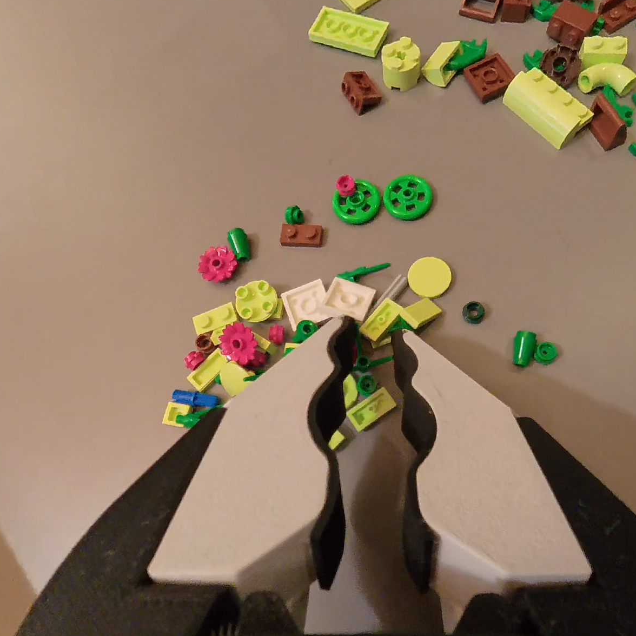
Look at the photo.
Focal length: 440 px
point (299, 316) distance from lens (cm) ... 16.5
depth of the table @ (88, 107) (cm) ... 23.3
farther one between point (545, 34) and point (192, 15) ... point (192, 15)
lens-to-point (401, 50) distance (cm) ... 19.2
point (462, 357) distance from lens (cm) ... 14.8
